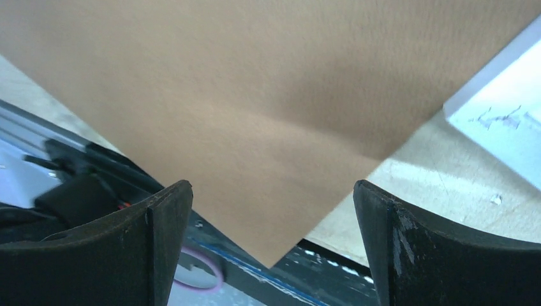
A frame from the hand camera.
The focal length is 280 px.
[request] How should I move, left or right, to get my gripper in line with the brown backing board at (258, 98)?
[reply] Left
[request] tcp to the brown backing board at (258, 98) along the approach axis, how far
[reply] About 6.4 cm
